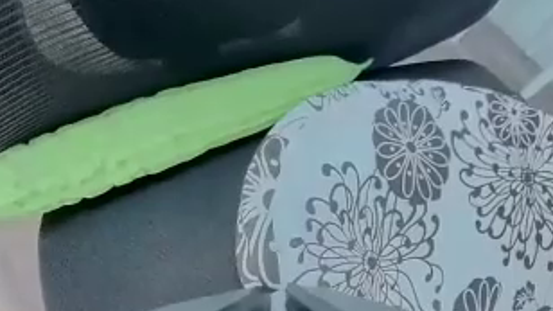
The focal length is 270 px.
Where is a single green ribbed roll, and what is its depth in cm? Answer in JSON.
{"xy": [151, 133], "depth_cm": 15.3}
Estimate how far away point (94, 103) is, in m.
0.14
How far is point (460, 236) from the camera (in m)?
0.16
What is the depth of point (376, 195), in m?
0.17
